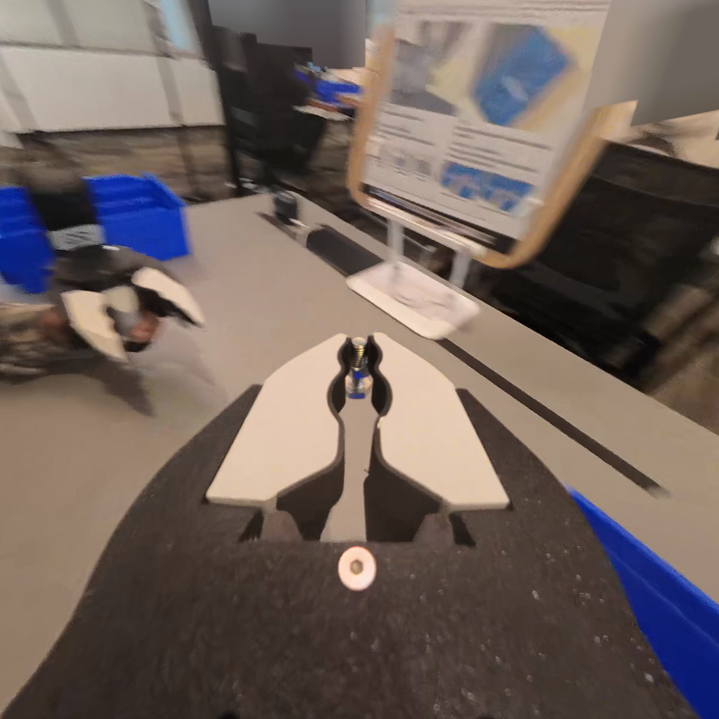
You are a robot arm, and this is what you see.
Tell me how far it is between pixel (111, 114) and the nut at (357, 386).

Approximately 555.1 centimeters.

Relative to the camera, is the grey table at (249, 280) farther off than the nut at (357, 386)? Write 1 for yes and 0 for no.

1

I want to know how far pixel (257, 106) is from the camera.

Approximately 206.9 centimeters.

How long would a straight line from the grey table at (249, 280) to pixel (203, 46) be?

Approximately 192.0 centimeters.

